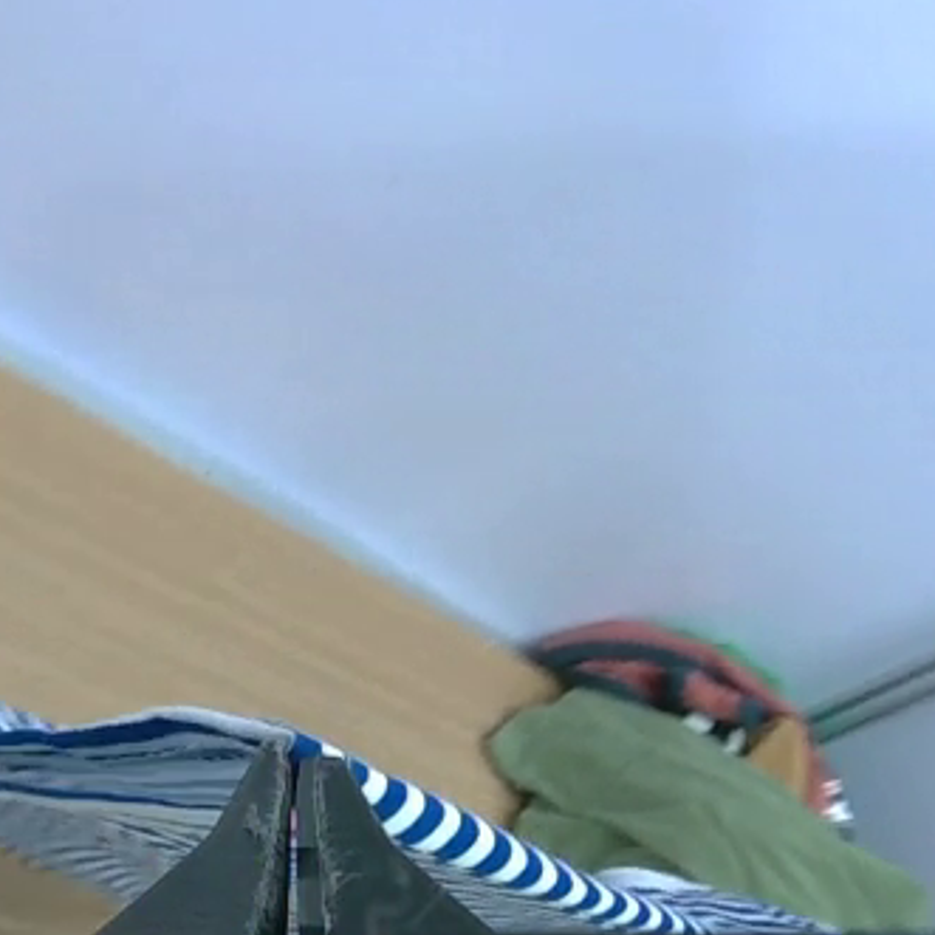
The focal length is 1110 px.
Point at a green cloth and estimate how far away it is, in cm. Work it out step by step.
Position in the image: (625, 789)
Edge pixels: (489, 748), (915, 881)
Apparent span = √((915 − 489)² + (881 − 748)²) = 446 px
Actual span ≈ 31.2 cm
Distance = focal length × actual span ÷ apparent span = 1110 × 31.2 ÷ 446 = 77.7 cm
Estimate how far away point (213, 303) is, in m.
0.70
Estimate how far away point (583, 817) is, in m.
0.79
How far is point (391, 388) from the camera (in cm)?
75.2
